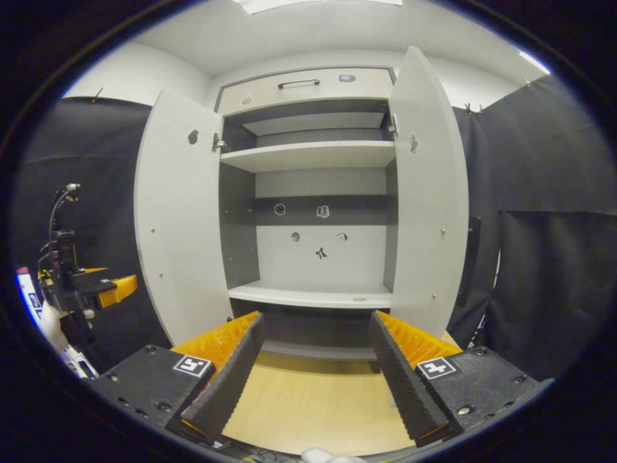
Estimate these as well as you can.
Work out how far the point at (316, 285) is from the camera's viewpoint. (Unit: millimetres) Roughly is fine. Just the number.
791
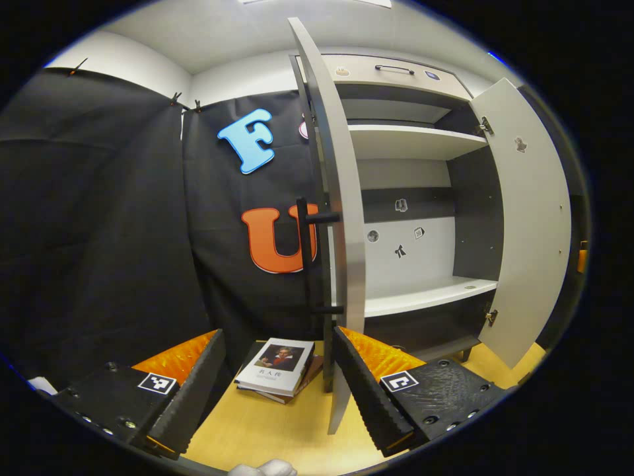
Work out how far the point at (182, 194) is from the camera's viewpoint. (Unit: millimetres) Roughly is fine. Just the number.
704
